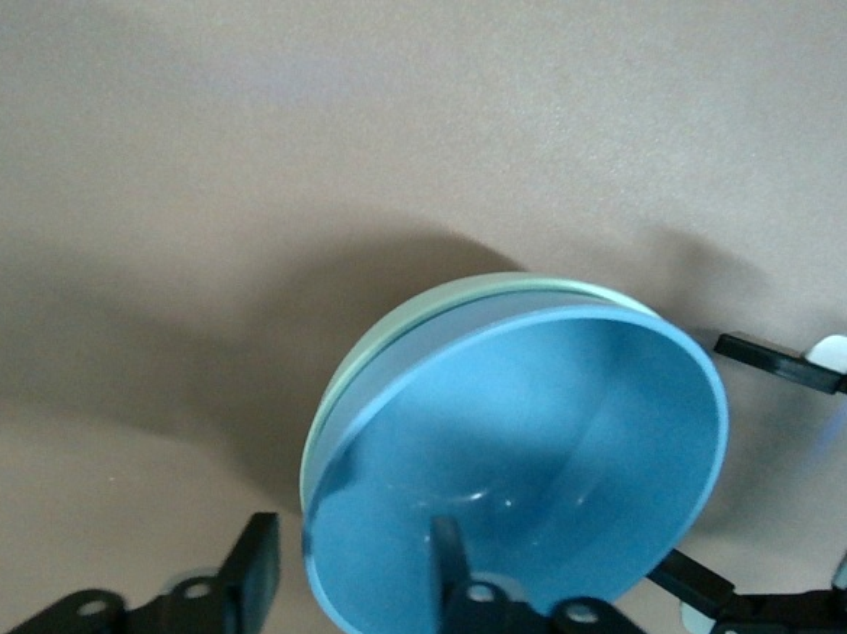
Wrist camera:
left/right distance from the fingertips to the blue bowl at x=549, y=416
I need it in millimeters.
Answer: It comes to 73 millimeters right.
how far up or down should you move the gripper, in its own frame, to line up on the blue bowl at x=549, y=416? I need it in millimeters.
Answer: You'd move 33 millimeters up.
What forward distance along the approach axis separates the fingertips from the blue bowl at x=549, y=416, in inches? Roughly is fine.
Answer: That'd be 2 inches.
